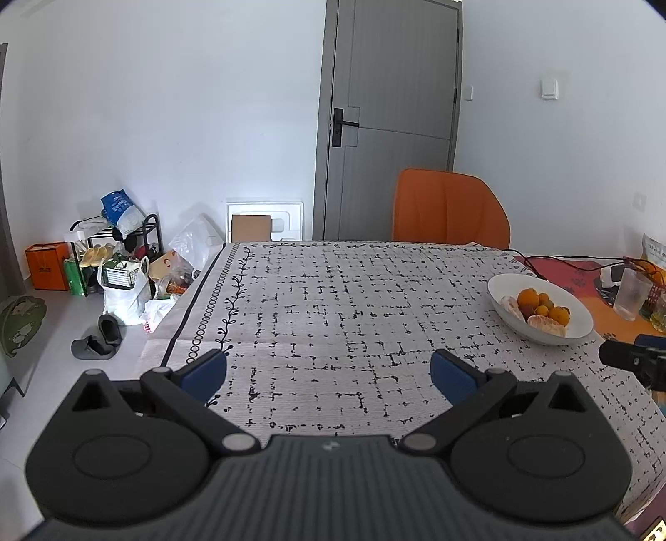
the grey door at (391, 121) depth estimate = 168 centimetres.
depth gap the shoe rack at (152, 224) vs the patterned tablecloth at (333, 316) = 128 centimetres.
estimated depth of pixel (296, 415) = 27 centimetres.
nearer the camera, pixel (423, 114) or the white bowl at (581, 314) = The white bowl at (581, 314).
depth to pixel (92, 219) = 153 centimetres.
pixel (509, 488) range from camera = 4 centimetres.
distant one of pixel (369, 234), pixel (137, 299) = Pixel (369, 234).
